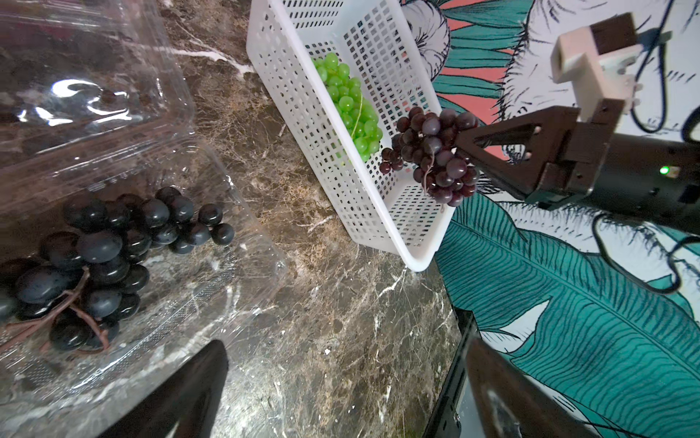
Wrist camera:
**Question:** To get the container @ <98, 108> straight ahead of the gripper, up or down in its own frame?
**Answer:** You'd move up.

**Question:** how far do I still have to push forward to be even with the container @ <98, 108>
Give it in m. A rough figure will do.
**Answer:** Roughly 0.15 m ahead of the tips.

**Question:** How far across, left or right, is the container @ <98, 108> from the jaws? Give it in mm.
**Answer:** It comes to 194 mm to the left.

